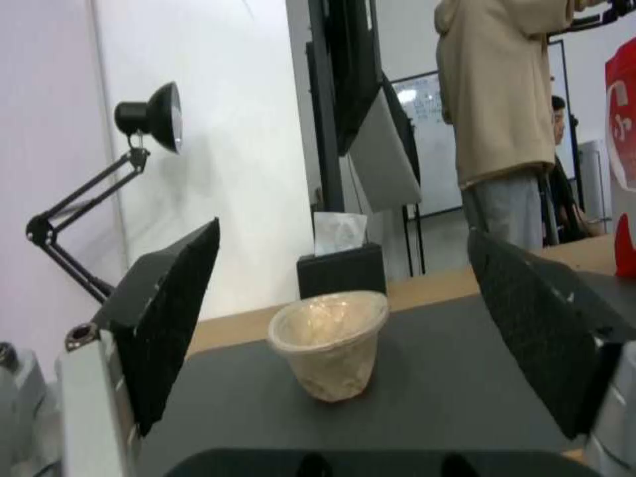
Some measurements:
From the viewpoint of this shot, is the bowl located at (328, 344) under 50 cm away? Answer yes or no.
Yes.
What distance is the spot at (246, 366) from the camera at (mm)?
Approx. 519 mm.
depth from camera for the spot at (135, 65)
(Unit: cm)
Approx. 89.3 cm.
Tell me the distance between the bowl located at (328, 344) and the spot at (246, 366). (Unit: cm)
Approx. 25.3 cm.
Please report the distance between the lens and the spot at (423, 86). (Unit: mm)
Approx. 2802 mm.
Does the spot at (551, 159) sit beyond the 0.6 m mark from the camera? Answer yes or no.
Yes.
